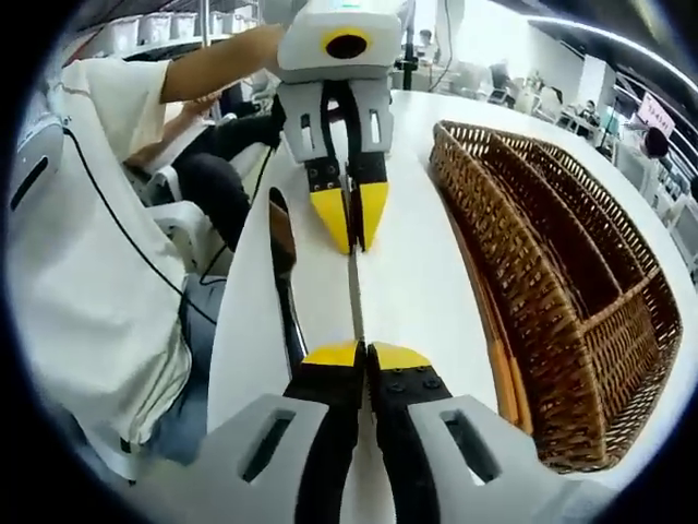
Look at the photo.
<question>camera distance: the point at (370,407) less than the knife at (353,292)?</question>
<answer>yes</answer>
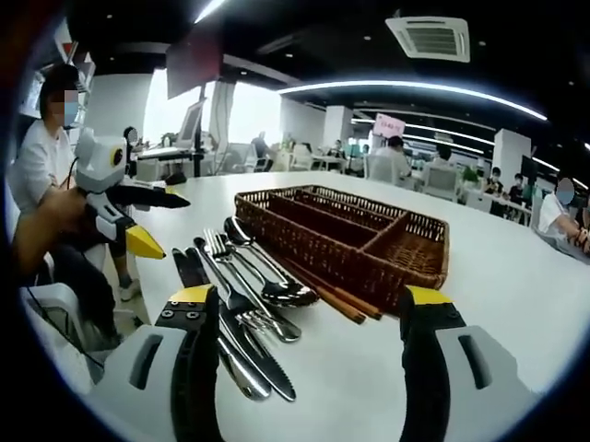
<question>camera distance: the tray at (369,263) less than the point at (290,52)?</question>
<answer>yes</answer>
